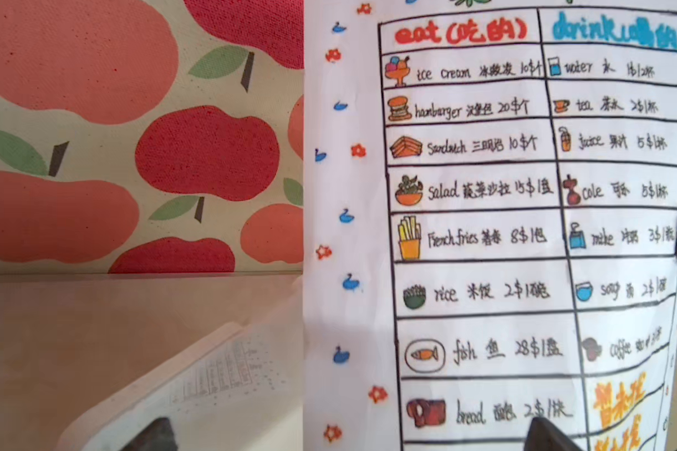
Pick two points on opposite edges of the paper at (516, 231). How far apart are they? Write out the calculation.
Physical size ≈ 14.8 cm
Edges: (305, 230), (675, 232)
Size in pixels = √((675 − 305)² + (232 − 230)²) = 370 px
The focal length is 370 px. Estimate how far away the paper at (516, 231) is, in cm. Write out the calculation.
Distance from the camera = focal length × physical size ÷ size in pixels = 370 × 14.8 ÷ 370 = 14.8 cm
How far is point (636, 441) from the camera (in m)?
0.148
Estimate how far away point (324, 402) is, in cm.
13.9
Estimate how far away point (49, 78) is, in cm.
35.1
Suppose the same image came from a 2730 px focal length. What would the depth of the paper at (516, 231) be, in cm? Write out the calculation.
Distance from the camera = focal length × physical size ÷ size in pixels = 2730 × 14.8 ÷ 370 = 109.2 cm
